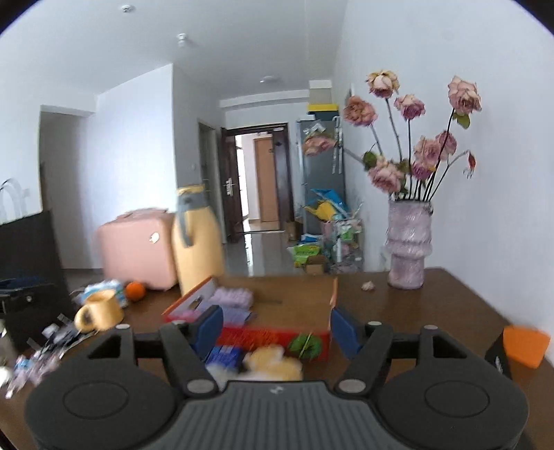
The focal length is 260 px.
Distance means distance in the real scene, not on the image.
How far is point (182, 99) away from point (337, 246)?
2704mm

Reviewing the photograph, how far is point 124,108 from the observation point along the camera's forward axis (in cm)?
259.1

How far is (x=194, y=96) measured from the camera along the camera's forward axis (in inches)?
124.60

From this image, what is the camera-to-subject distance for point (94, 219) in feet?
9.947

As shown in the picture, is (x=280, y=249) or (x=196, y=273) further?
(x=280, y=249)

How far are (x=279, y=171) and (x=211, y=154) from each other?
1.387m

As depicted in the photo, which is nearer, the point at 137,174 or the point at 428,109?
the point at 428,109

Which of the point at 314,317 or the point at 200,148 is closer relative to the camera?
the point at 314,317

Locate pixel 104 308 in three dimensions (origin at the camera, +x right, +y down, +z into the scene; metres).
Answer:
(-0.434, 0.152, 0.525)

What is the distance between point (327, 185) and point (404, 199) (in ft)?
8.685

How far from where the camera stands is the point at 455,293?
0.574 m

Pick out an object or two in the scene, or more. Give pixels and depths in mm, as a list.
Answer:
- mug (102,310): 523 mm
- jug (197,239): 656 mm
- yellow plush toy (274,362): 349 mm
- vase (409,242): 612 mm
- blue packet (225,357): 409 mm
- case (137,248): 720 mm

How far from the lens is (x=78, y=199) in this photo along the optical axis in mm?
2974

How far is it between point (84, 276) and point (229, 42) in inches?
148.08

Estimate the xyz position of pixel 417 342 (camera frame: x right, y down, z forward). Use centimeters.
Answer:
(5.6, 3.8, 8.7)

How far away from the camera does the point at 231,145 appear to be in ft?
15.121

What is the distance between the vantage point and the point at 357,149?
220.3cm

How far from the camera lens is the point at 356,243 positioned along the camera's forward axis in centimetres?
224.0
